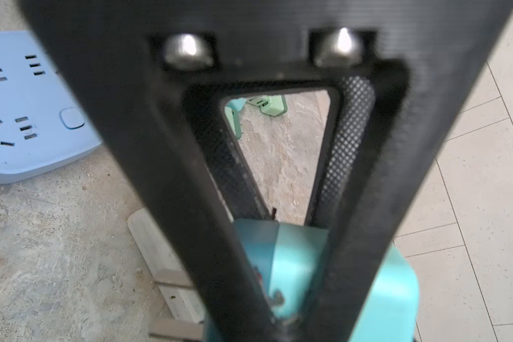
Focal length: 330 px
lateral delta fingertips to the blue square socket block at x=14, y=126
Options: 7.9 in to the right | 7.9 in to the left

7.9 in to the left

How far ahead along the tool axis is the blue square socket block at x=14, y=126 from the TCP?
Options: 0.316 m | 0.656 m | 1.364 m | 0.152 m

0.152 m

